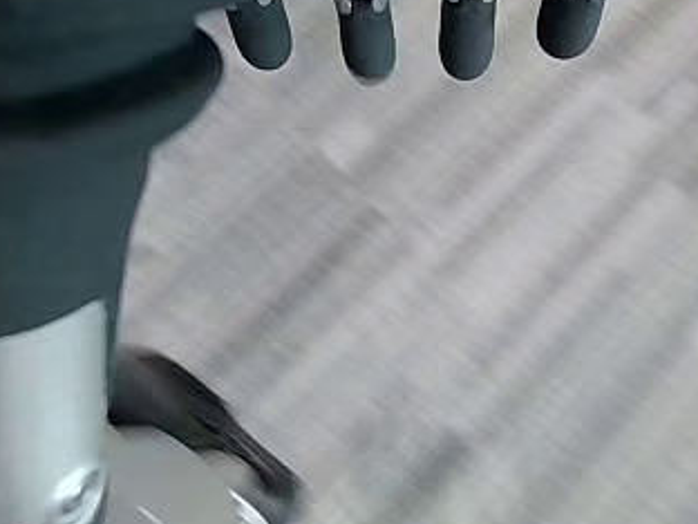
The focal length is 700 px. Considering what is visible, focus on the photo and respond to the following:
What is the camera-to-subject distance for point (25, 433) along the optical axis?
8.7cm

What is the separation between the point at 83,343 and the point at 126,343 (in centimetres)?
47.3

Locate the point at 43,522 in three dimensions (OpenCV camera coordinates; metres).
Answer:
(-0.040, 0.034, 0.098)

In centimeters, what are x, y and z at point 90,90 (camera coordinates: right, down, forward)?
(-2.0, -1.4, 5.7)

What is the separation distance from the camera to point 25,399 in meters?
0.084

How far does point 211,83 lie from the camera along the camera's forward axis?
0.064m

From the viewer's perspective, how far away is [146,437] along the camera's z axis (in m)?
0.400

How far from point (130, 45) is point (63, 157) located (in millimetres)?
11

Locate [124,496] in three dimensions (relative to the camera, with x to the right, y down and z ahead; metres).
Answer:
(-0.103, 0.108, 0.342)

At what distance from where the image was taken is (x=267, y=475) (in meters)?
0.542

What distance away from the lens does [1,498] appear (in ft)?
0.304

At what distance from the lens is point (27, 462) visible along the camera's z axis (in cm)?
9.0

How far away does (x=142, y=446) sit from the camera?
383 mm

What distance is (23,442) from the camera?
8.8 centimetres
